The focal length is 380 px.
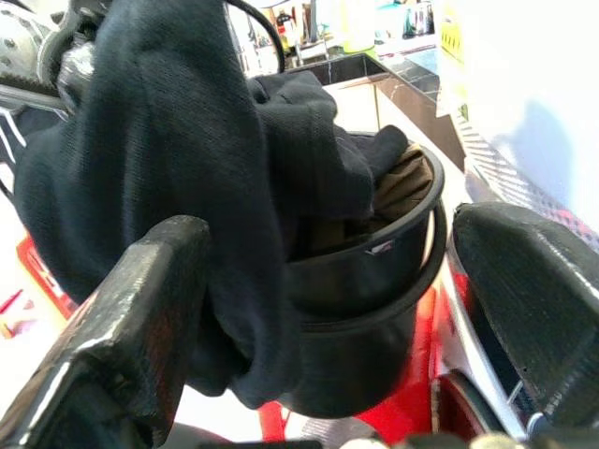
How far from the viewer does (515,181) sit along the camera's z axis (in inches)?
10.41

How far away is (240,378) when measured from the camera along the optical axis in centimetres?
18.2

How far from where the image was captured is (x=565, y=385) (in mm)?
64

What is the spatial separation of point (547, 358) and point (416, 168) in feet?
0.96

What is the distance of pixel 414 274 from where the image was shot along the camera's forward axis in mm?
345

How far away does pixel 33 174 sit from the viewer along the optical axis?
0.14 m

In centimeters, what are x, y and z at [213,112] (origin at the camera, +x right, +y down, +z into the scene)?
(-2.4, -3.0, 10.8)

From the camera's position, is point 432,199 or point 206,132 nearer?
point 206,132

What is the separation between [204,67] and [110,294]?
69mm

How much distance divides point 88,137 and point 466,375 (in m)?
0.46

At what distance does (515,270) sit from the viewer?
76 mm

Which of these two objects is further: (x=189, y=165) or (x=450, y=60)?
(x=450, y=60)

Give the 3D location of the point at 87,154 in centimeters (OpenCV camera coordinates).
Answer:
(-6.7, -2.0, 11.9)

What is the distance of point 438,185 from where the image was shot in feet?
1.08

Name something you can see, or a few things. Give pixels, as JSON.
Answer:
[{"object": "dark laundry basket", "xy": [374, 281]}]

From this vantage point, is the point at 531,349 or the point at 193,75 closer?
the point at 531,349

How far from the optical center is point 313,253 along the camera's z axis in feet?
0.97
